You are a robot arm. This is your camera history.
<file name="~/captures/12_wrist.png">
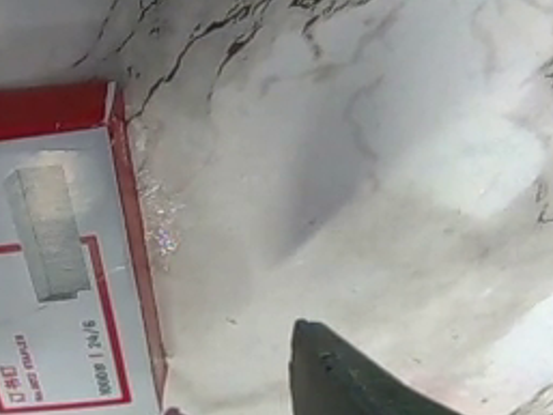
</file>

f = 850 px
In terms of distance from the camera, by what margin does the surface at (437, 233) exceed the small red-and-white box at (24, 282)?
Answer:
roughly 2.3 cm
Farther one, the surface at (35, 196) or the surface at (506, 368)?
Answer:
the surface at (506, 368)
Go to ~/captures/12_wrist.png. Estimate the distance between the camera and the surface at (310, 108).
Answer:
roughly 14.4 cm
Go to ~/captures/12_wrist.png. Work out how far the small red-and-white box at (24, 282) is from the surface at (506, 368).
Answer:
roughly 10.9 cm
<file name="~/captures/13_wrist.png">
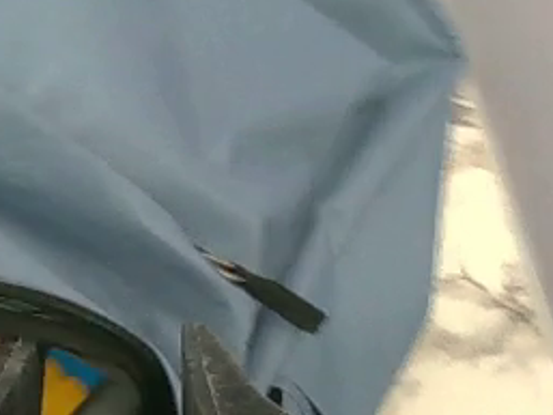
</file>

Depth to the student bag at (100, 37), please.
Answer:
roughly 35.1 cm
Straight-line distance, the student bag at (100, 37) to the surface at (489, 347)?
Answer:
roughly 25.2 cm
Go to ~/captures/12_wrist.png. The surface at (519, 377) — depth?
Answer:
roughly 19.5 cm
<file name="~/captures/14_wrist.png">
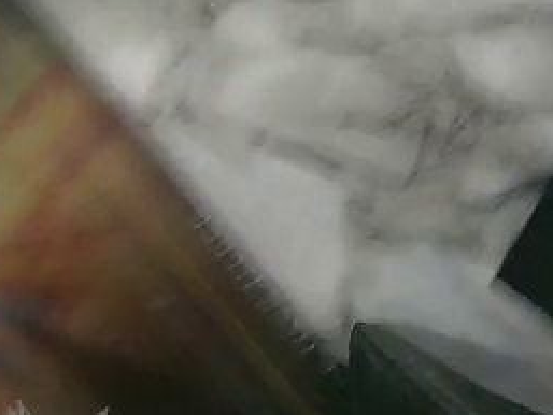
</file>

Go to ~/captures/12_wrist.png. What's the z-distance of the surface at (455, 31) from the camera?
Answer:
roughly 13.9 cm
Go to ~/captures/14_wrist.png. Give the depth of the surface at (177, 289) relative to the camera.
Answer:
roughly 15.7 cm
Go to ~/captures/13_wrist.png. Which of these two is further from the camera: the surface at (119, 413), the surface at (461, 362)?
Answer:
the surface at (461, 362)
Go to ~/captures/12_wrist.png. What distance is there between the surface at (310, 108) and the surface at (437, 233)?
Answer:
roughly 3.9 cm
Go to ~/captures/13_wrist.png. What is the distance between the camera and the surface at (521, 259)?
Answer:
roughly 47.1 cm
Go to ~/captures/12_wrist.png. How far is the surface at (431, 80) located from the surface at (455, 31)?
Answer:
roughly 0.9 cm
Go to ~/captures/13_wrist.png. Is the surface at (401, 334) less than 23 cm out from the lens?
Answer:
no
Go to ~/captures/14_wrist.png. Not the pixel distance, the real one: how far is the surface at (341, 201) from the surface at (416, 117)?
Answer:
roughly 1.9 cm
